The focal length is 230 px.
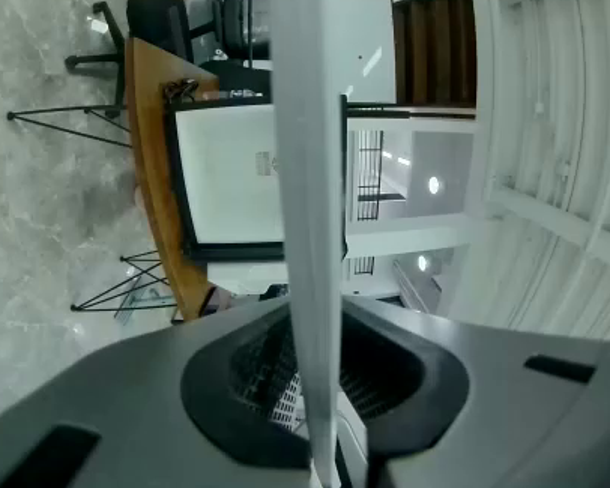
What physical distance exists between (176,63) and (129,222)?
110.7 cm

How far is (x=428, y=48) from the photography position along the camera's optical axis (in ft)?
5.099

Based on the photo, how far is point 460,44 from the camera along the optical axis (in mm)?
1276

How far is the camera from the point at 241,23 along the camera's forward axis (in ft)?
4.975

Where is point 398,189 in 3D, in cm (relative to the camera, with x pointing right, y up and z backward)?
(137.0, 75.3, -306.5)

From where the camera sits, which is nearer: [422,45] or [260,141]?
[260,141]

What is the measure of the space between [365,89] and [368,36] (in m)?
0.502

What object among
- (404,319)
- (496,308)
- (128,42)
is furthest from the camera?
(496,308)

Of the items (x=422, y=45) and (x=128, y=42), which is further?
(x=422, y=45)

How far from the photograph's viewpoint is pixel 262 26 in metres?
1.586

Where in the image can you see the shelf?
(308, 155)

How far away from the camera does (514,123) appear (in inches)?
47.55

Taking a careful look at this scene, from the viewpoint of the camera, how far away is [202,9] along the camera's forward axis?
50.47 inches

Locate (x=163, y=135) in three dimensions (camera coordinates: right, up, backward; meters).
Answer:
(-0.367, 0.257, -0.480)

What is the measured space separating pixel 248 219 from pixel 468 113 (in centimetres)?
229.3

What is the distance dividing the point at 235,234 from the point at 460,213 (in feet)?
6.719

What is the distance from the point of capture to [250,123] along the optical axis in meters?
0.652

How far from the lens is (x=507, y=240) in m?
1.641
